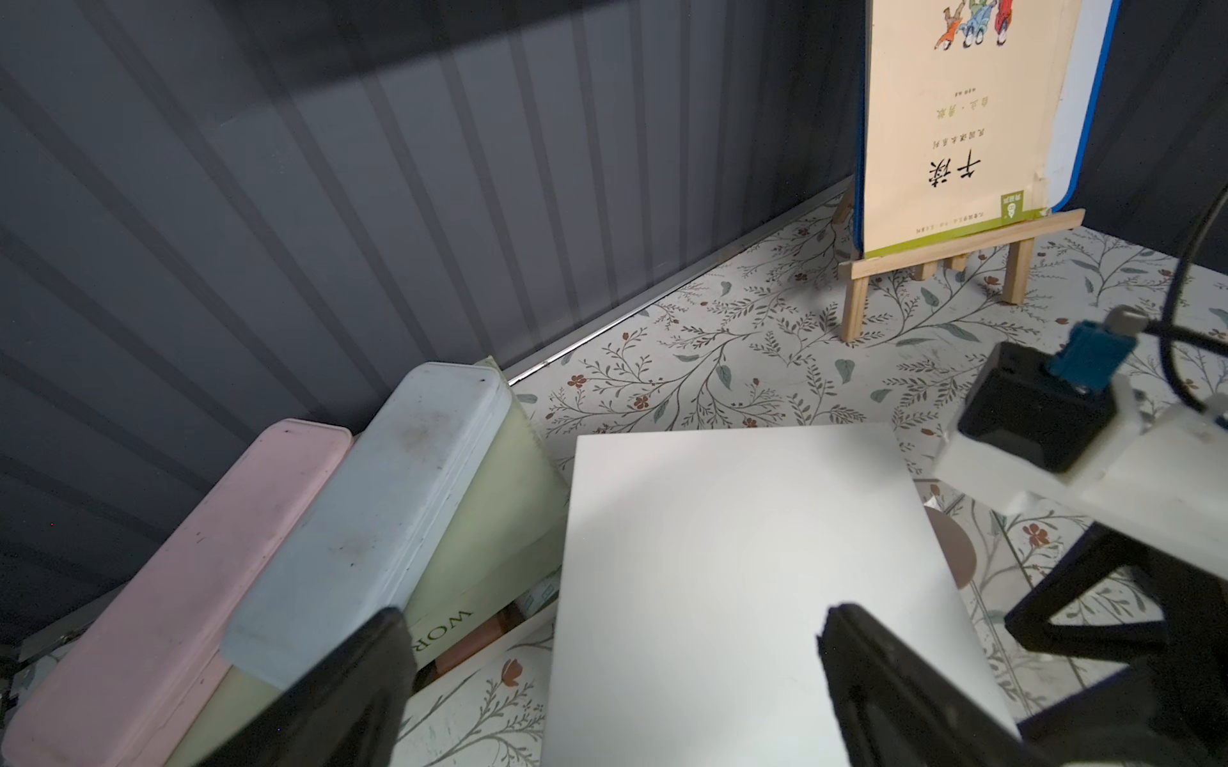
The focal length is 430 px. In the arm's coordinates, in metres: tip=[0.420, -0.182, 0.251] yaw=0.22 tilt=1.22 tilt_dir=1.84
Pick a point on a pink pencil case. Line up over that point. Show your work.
Pink pencil case: at (117, 704)
Where the gripper would land: (653, 702)
Error right in the picture ≈ -0.270 m
Error up in the picture ≈ 0.010 m
Picture right, in the arm's axes = (cos(yaw), sin(yaw)) = (cos(0.22), sin(0.22)) = (0.976, 0.218)
Picture up, in the arm's axes = (-sin(yaw), cos(yaw)) = (-0.218, 0.976)
Move = error right * picture right + error up * picture up = -0.270 * (0.976, 0.218) + 0.010 * (-0.218, 0.976) = (-0.266, -0.049) m
Target = tip + move = (0.420, -0.182) + (-0.266, -0.049) = (0.154, -0.231) m
Length of the move = sqrt((-0.266)^2 + (-0.049)^2) = 0.270 m
Already lined up (within 0.02 m)? 0.270 >= 0.02, so no
